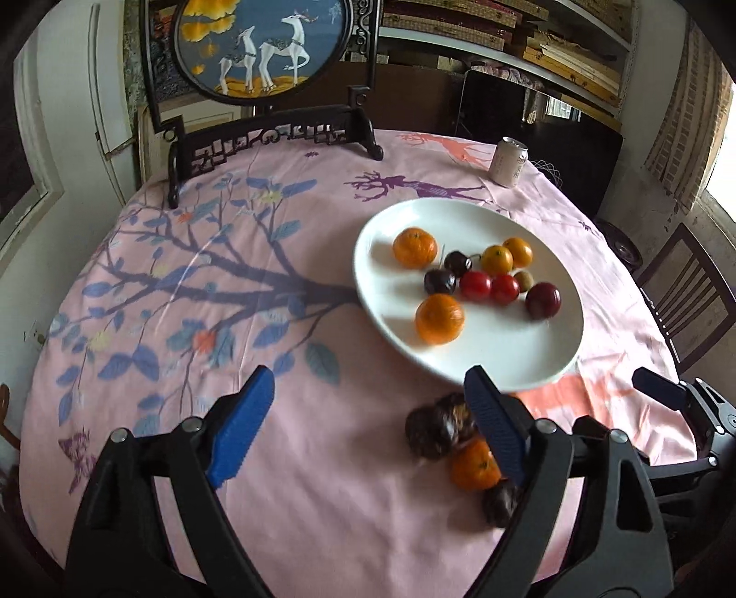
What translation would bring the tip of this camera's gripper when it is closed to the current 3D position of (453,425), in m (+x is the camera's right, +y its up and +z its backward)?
(0.057, -0.054, -0.036)

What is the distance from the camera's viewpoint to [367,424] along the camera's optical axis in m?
0.195

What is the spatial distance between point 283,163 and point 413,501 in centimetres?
50.2

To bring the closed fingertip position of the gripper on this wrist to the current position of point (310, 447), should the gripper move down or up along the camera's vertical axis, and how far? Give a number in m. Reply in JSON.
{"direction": "down", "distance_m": 0.077}

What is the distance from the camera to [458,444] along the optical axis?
161mm

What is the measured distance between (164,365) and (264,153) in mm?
431

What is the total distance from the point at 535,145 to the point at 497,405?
1.449 metres

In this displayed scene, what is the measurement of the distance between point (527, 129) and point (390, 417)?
4.534 feet

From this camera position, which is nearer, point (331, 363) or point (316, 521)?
point (316, 521)

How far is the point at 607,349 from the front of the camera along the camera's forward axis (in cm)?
24.5

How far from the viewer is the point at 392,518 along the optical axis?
0.148m

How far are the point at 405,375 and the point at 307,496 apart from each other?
0.402 ft

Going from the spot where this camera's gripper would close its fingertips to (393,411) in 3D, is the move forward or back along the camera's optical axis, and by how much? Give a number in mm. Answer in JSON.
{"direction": "forward", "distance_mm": 72}

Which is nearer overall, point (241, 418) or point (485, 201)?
point (241, 418)

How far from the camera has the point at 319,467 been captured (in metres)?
0.169

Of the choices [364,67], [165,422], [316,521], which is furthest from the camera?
[364,67]

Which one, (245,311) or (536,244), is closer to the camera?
(245,311)

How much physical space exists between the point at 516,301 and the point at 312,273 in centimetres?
21.9

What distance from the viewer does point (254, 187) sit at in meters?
0.390

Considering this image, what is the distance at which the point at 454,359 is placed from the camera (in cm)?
22.8

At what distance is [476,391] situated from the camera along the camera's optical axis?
104mm

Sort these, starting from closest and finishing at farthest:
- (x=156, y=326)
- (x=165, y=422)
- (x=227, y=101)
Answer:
(x=165, y=422), (x=156, y=326), (x=227, y=101)

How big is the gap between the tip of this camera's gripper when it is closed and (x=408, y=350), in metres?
0.074

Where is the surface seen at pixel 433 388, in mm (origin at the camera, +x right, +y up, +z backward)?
(53, -78, -217)

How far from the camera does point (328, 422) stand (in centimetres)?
19.3

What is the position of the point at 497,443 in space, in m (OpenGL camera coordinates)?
(0.044, -0.052, -0.080)

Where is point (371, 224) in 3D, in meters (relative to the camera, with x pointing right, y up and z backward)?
(0.003, 0.071, -0.290)
